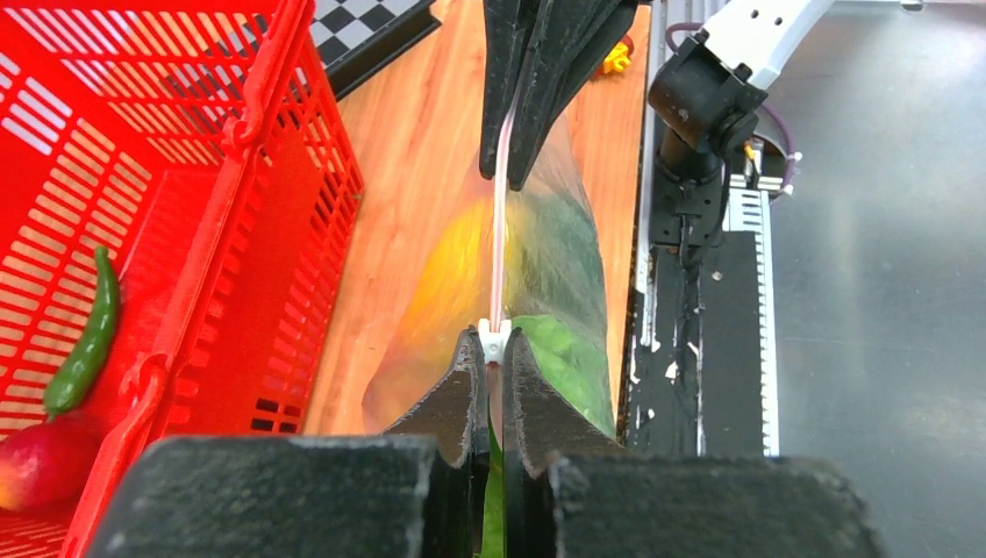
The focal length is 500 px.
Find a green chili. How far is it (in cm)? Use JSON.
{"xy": [70, 386], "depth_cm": 46.9}
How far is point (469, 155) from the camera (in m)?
0.568
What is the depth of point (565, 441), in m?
0.076
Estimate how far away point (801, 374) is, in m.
0.447
